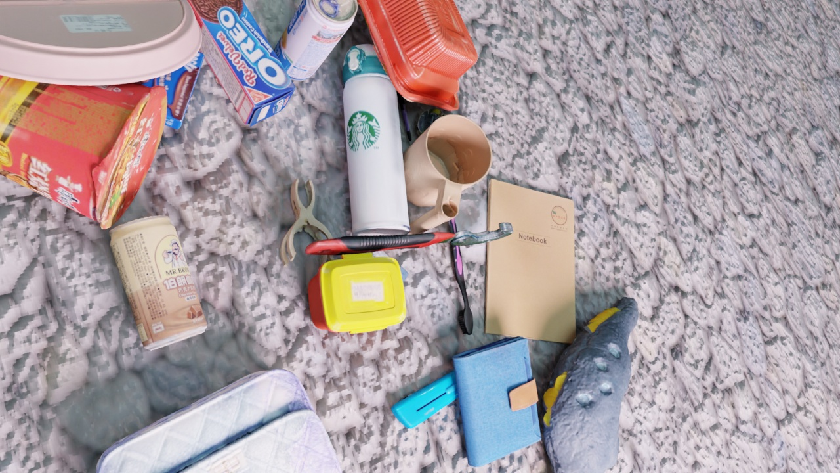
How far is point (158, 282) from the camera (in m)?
0.54
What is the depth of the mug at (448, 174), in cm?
70.8
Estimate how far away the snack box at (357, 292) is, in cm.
64.3
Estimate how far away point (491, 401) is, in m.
0.70
